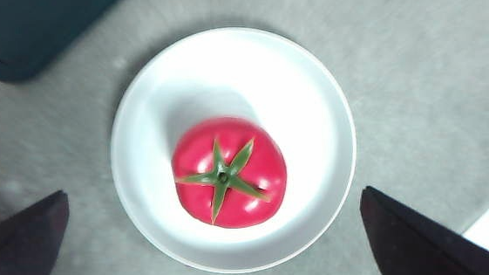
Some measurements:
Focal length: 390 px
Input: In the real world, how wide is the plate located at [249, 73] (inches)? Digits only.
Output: 7.3
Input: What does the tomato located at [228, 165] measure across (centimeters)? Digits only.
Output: 7.2
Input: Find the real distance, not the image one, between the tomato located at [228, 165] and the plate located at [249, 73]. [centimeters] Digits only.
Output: 8.5
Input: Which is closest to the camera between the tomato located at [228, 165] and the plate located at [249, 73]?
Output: tomato
